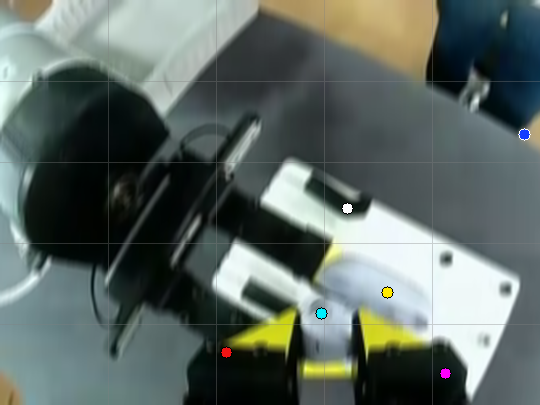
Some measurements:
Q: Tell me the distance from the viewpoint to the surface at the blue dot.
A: 112.0 cm.
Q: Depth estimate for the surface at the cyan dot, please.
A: 11.1 cm.
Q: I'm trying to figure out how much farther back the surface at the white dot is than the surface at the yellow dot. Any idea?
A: 20.1 cm.
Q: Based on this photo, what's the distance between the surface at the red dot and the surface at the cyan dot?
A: 3.7 cm.
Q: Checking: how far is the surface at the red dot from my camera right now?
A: 8.9 cm.
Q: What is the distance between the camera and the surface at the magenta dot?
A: 7.0 cm.
